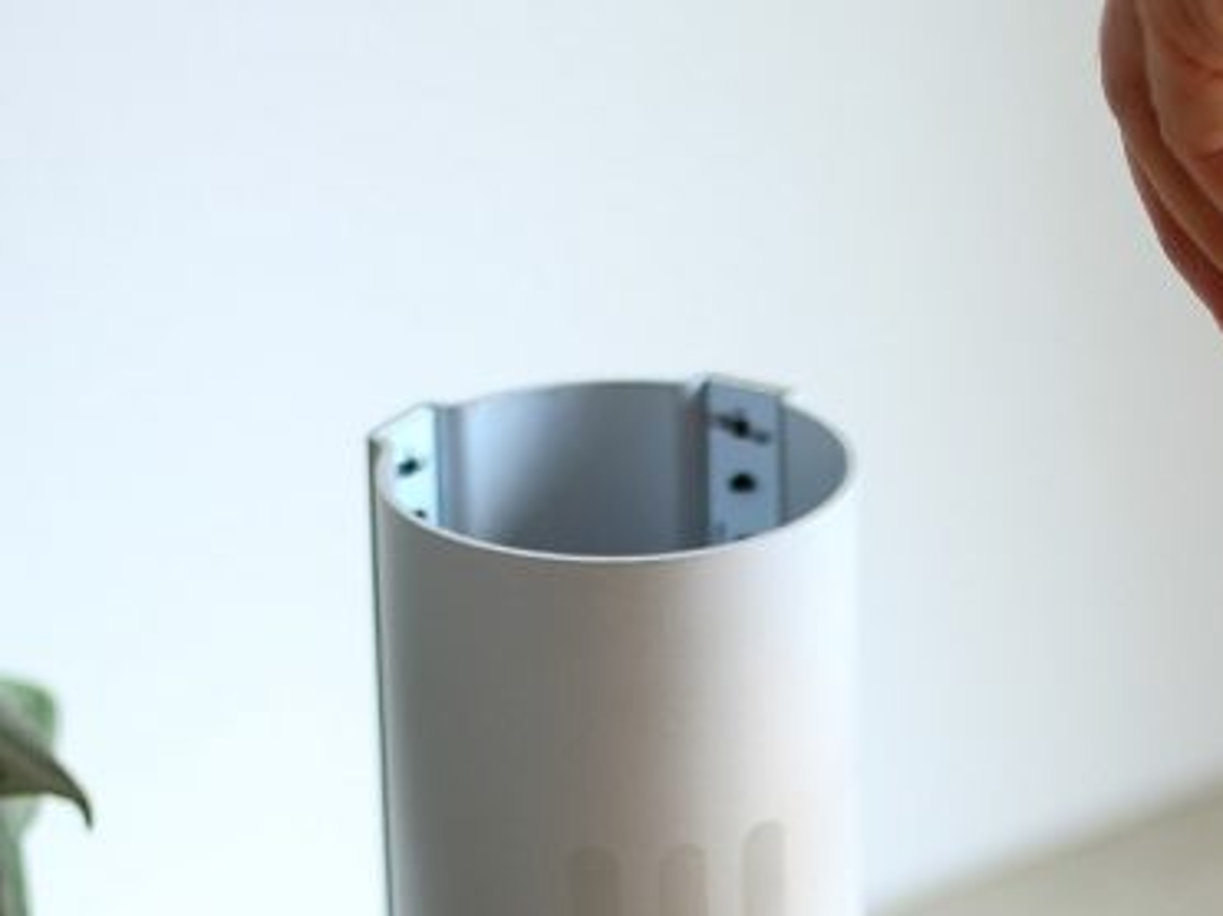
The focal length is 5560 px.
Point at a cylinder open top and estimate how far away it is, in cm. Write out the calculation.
Location: (611, 466)
Endpoints: (377, 472), (848, 462)
Size in pixels = sqrt((848 - 377)^2 + (472 - 462)^2) = 471 px
True size ≈ 9.1 cm
Distance from the camera = focal length * true size / size in pixels = 5560 * 9.1 / 471 = 107.4 cm
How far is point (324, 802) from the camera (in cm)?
136.6
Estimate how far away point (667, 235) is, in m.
1.357
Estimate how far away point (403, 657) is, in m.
1.017
